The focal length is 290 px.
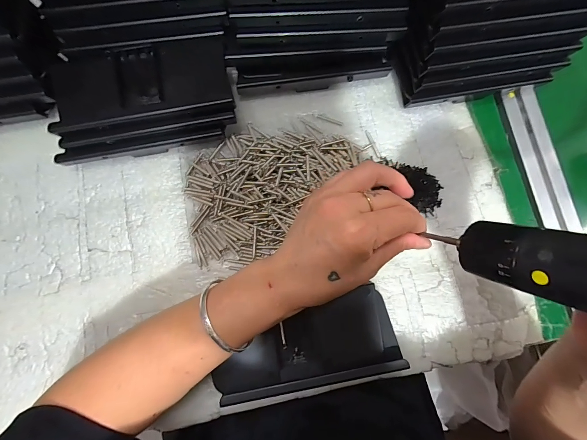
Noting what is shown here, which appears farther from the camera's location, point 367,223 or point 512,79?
point 512,79

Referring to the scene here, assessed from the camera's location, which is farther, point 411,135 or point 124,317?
point 411,135

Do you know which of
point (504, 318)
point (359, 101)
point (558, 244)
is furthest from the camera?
point (359, 101)

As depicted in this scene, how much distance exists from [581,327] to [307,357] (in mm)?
194

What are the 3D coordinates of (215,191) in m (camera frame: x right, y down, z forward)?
(-0.080, -0.029, 0.299)

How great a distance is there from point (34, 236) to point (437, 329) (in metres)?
0.42

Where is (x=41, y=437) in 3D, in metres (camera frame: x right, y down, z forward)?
(-0.151, 0.130, 0.174)

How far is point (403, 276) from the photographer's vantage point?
298 millimetres

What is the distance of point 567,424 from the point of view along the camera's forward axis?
185mm

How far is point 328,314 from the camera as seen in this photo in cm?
27.2

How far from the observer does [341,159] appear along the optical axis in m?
0.31

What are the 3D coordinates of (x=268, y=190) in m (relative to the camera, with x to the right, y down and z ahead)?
(-0.025, -0.030, 0.288)

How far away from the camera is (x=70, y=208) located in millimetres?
306

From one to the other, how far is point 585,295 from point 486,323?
0.20m

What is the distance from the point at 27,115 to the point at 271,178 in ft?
0.89

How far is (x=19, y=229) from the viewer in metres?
0.30

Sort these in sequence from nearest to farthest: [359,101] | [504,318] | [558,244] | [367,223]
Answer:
1. [558,244]
2. [367,223]
3. [504,318]
4. [359,101]

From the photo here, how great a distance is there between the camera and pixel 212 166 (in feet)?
1.01

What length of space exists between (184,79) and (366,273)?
0.834ft

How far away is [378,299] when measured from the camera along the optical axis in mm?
280

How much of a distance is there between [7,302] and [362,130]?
40.7 centimetres

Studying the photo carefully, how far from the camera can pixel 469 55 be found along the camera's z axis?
27.6cm

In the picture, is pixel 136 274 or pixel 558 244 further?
pixel 136 274
